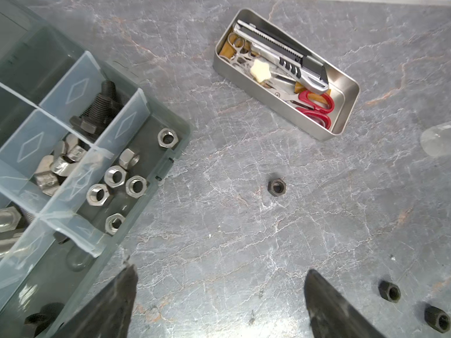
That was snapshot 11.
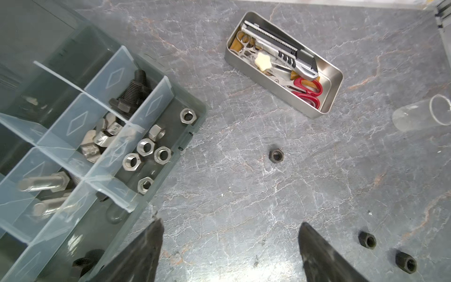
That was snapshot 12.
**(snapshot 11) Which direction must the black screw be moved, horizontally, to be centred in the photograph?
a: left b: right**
b

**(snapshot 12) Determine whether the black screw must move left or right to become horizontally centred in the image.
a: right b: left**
a

